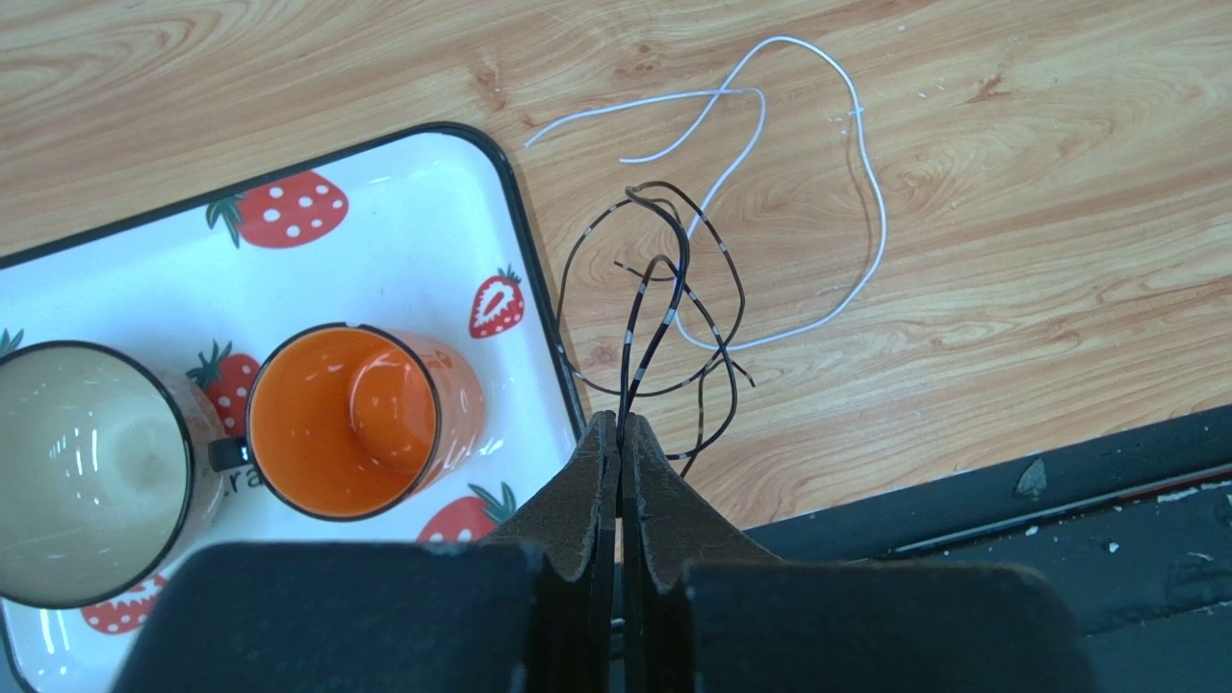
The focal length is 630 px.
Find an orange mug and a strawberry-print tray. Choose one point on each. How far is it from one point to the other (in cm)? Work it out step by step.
Orange mug: pixel (366, 397), depth ≈ 35.0 cm
Strawberry-print tray: pixel (373, 237), depth ≈ 36.0 cm
Difference across the image ≈ 9.2 cm
Depth difference = 36.0 - 35.0 = 1.0 cm
Straight-line distance = √(difference across the image² + depth difference²) = √(9.2² + 1.0²) = 9.3 cm
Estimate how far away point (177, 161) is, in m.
0.371
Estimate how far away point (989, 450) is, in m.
0.344
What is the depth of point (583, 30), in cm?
35.9
